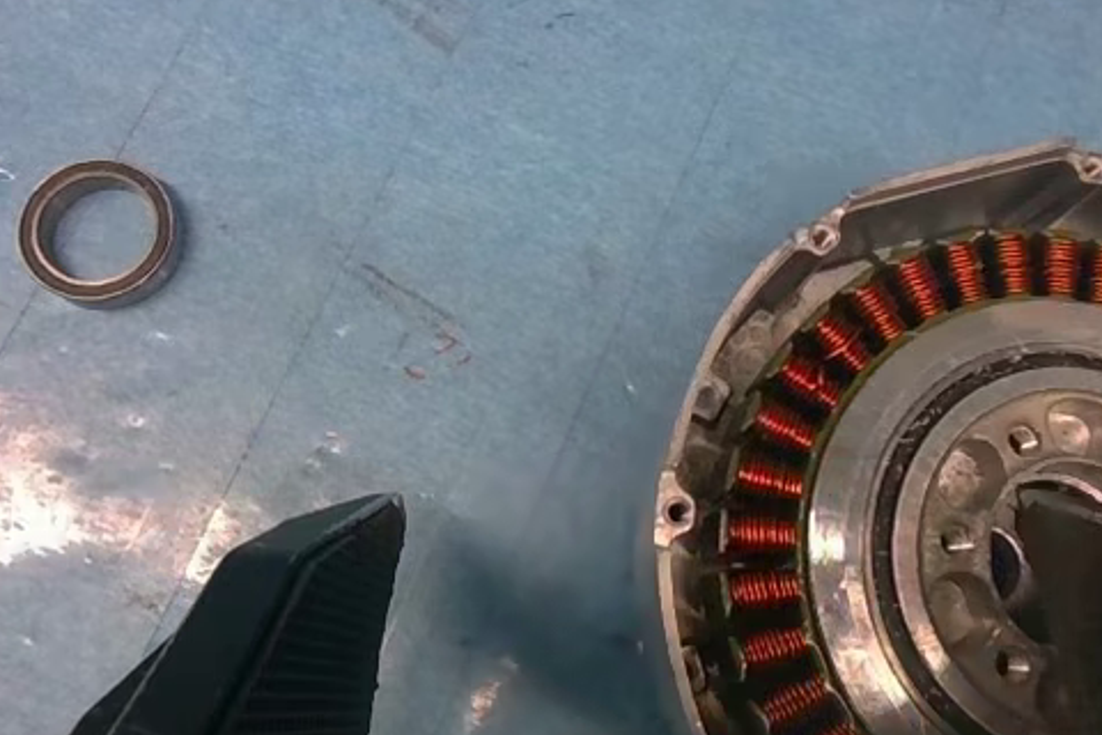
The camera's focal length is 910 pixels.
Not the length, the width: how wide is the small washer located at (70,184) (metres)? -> 0.021 metres.
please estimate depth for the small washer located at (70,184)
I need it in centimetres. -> 12.6 centimetres.
